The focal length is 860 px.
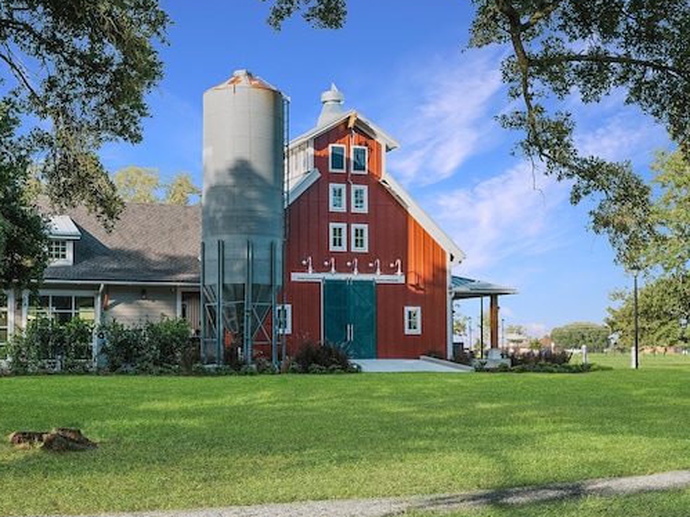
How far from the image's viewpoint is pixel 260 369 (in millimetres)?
24432

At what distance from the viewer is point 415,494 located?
7.05 m

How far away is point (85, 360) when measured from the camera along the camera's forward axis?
24.3 meters

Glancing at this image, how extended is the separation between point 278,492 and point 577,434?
17.7 ft

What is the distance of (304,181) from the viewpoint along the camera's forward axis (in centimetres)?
2989

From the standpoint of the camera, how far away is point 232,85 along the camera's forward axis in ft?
85.2

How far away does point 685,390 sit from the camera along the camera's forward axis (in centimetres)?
1960

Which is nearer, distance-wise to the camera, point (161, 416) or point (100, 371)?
point (161, 416)

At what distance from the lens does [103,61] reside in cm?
1130

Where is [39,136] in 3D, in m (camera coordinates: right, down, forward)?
(-4.47, -1.79, 12.48)

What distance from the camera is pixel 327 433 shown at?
11.1 meters

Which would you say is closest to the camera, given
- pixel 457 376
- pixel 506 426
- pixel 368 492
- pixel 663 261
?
pixel 368 492

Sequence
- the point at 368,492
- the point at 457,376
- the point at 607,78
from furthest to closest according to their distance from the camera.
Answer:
the point at 457,376, the point at 607,78, the point at 368,492

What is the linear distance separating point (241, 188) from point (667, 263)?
19561mm

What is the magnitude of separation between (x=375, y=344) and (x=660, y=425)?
1841cm

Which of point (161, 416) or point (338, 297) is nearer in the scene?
point (161, 416)

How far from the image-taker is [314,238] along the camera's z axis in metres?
30.1

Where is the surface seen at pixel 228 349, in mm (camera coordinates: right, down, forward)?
(-3450, 2688, 25405)

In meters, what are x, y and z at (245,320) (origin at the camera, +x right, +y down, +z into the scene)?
(-2.96, 1.83, 25.47)

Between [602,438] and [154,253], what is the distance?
22080 millimetres

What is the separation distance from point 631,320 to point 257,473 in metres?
51.1

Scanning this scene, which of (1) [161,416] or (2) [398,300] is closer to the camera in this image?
(1) [161,416]

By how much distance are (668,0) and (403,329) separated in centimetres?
1992
